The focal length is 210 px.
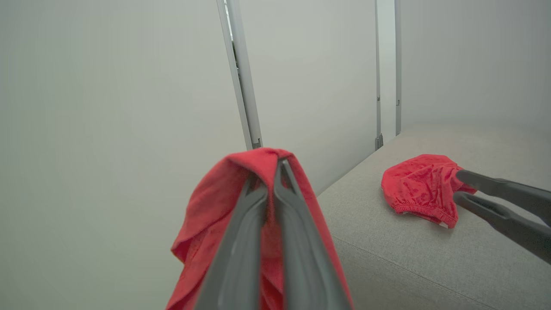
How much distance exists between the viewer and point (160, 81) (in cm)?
53.0

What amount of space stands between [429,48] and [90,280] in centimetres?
176.8

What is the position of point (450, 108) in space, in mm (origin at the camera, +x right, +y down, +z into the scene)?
(1026, -230, 1202)

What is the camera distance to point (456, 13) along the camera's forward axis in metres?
1.054

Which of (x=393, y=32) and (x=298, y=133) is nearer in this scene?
(x=298, y=133)

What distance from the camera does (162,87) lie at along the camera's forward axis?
1.755 ft

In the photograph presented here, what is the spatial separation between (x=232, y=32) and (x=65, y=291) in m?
0.793

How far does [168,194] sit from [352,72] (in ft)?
3.638

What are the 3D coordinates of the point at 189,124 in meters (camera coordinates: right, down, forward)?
(-0.246, -0.065, 0.595)

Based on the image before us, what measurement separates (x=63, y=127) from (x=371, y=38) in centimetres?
152.8

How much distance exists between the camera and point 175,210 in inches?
23.33

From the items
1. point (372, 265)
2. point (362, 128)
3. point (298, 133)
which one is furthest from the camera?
point (362, 128)

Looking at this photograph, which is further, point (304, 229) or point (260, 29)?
point (260, 29)

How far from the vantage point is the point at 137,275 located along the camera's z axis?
536mm

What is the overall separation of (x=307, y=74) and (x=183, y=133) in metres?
0.592

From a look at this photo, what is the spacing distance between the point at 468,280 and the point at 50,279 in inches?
31.59

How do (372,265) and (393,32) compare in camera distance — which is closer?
(372,265)

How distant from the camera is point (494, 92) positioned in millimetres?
1027

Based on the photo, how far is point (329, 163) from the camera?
1.150 m

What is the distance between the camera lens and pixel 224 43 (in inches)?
25.23

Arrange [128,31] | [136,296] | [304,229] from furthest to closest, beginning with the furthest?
[136,296], [128,31], [304,229]

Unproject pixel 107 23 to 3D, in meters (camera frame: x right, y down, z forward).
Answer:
(-0.370, -0.273, 0.439)

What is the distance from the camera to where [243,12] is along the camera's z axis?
66.3 cm
